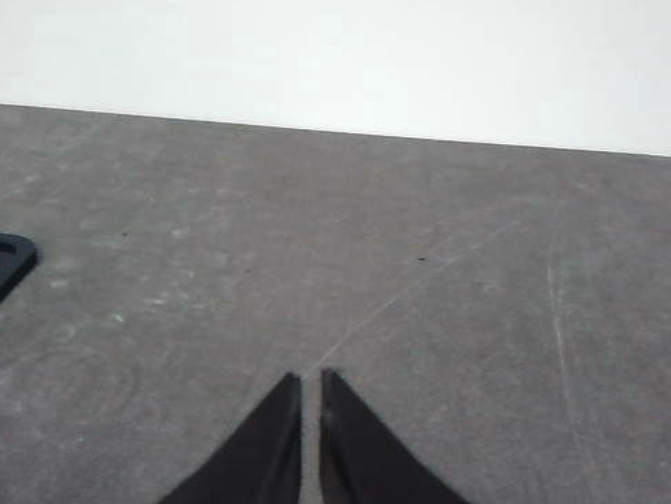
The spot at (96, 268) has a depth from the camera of 42 cm.
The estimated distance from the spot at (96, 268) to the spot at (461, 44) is 46 cm.
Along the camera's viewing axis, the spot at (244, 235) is 48 cm out.
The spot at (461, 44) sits 68 cm from the camera.
